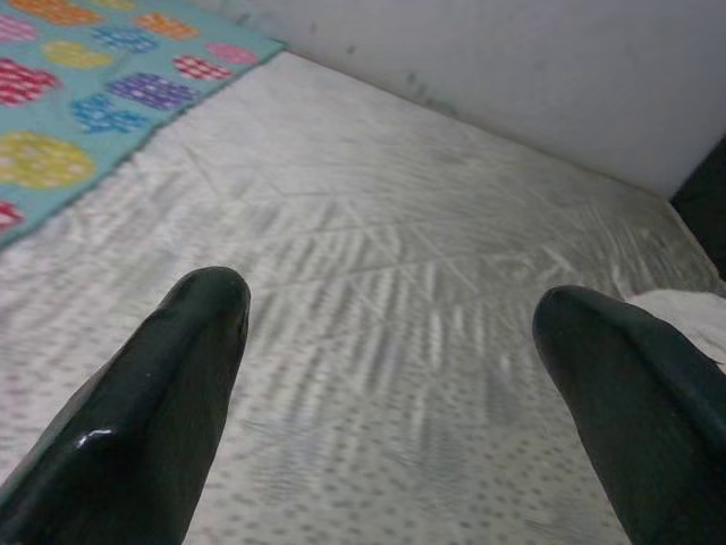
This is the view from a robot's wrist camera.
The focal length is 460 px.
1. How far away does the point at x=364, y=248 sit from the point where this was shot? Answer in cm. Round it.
It's roughly 72 cm from the lens.
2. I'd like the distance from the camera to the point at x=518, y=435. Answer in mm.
It's roughly 540 mm from the lens.
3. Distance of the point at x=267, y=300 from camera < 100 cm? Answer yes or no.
yes
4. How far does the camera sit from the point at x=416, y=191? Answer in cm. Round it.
Looks like 91 cm.
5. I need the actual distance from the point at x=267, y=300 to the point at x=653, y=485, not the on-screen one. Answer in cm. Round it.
Close to 53 cm.
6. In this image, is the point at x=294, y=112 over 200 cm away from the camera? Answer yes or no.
no
